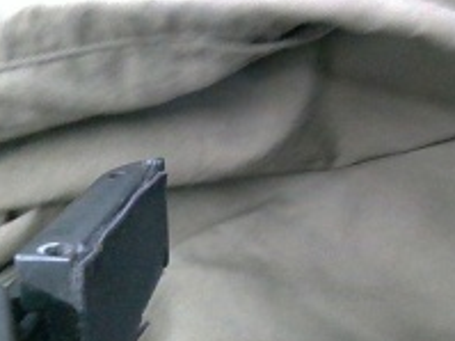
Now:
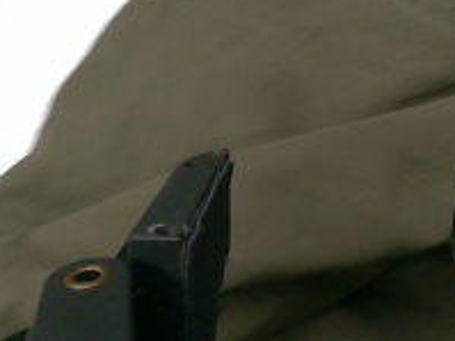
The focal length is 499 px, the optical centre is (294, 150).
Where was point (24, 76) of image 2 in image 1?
out of view
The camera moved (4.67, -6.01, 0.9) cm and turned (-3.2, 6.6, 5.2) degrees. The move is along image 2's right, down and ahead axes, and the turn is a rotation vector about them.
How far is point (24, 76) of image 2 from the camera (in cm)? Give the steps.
Match in image 1: out of view, so can't triangulate
Estimated depth ≈ 25.4 cm
